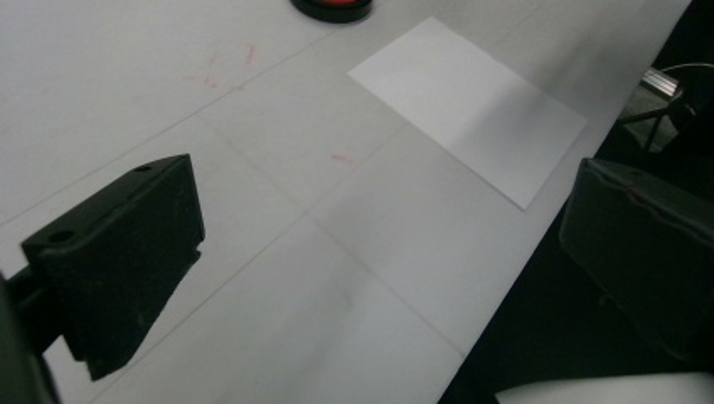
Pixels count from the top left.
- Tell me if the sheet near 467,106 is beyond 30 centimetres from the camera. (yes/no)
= no
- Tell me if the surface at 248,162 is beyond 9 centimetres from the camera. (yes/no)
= yes
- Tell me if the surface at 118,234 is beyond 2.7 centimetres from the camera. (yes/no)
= yes
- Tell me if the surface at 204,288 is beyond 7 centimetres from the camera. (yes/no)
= yes
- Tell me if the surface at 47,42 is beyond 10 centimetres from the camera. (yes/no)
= yes
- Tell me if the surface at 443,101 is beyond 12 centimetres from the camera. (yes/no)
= yes
